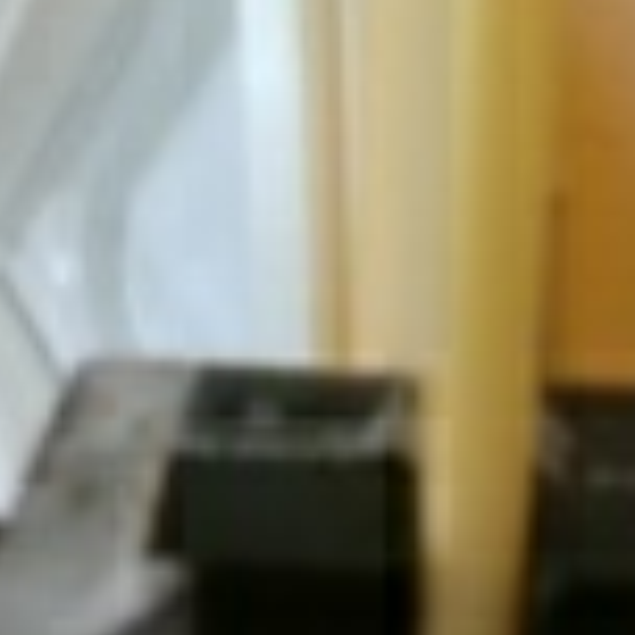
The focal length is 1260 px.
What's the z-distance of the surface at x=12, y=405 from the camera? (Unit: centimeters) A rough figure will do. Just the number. 15
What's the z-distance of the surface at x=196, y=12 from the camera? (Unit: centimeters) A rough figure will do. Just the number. 12
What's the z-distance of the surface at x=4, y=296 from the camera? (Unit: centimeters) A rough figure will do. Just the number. 16
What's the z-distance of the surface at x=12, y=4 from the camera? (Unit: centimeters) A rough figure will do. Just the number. 13
